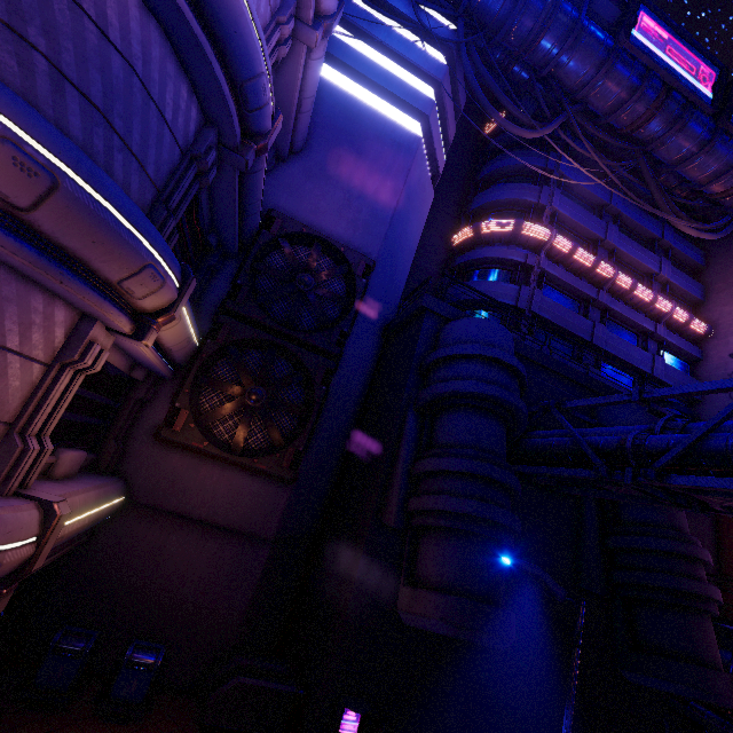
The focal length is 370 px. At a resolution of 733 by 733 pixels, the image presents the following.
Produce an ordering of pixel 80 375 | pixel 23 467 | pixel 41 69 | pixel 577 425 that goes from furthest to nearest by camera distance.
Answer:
pixel 577 425 > pixel 80 375 > pixel 23 467 > pixel 41 69

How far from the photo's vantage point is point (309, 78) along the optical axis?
11.5 metres

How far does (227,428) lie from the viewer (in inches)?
442

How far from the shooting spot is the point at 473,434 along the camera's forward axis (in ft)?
32.2

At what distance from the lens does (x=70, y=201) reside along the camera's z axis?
467 cm

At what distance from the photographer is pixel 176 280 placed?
6965 mm

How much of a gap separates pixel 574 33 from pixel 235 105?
2081 cm

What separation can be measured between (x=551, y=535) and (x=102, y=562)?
534 inches

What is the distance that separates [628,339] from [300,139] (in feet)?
75.0

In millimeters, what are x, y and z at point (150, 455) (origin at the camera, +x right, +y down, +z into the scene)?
(-6383, 2624, 10836)

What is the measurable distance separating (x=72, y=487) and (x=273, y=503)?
18.1 feet

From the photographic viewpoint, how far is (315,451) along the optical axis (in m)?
12.9

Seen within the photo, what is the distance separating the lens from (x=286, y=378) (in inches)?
466

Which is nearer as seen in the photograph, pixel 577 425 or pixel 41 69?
pixel 41 69

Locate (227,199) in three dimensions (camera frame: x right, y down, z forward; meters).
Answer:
(-3.75, -4.49, 9.88)

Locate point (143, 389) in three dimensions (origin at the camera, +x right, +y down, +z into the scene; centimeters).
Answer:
(-646, 68, 1063)

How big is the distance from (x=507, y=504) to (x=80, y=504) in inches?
371

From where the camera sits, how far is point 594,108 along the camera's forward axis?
70.9ft

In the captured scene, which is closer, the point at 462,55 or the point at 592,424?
the point at 592,424

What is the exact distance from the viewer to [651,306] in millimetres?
23812

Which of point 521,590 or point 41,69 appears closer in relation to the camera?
point 41,69

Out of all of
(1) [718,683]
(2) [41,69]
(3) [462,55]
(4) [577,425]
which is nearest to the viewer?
(2) [41,69]

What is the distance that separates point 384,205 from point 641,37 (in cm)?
1769
